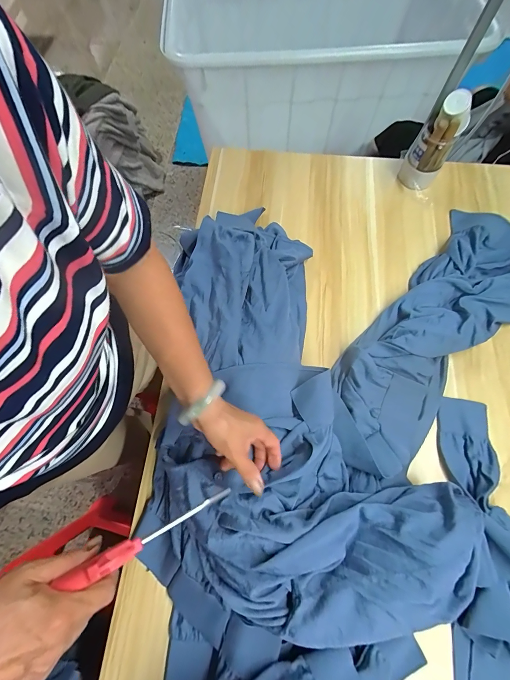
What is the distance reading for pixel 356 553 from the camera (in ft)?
1.278

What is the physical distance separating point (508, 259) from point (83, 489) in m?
1.493

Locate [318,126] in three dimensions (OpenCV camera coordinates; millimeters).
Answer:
(231, -773, 1056)

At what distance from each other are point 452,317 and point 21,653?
688mm

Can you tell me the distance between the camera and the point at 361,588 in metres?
0.355

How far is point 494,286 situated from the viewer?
1.917ft

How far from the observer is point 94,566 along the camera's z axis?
244mm

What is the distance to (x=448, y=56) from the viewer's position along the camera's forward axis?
2.630 ft

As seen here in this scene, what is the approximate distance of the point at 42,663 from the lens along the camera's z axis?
0.719 feet

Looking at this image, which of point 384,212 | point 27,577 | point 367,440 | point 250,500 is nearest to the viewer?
point 27,577

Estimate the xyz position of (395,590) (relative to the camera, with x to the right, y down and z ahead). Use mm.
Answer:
(166, 297, 344)

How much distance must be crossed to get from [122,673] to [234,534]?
286 millimetres

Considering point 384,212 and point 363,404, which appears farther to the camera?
point 384,212

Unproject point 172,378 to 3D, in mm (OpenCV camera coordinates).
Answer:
(-99, 47, 348)

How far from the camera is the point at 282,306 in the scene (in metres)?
0.505

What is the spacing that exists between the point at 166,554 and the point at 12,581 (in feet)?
0.798

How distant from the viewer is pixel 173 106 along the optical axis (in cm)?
179.7

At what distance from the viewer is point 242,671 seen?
37.4cm

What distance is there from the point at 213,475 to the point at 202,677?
272 mm

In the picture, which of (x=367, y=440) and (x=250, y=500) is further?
(x=367, y=440)

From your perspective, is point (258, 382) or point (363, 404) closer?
point (258, 382)

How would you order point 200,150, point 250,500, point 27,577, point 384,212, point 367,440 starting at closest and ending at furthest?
point 27,577 < point 250,500 < point 367,440 < point 384,212 < point 200,150

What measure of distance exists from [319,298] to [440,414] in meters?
0.308
